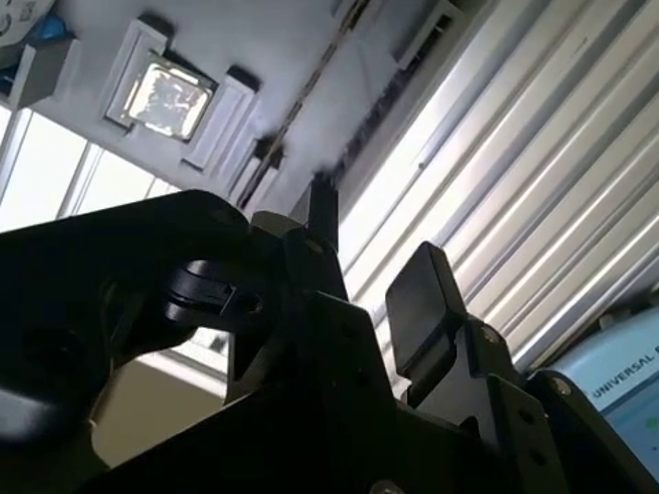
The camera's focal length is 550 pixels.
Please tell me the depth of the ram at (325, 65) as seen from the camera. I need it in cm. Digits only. 27.4
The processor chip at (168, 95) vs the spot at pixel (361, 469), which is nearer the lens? spot at pixel (361, 469)
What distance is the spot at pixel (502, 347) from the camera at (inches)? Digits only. 4.5
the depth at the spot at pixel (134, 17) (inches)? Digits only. 10.5
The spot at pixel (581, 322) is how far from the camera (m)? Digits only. 0.357
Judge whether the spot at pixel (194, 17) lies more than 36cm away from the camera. No
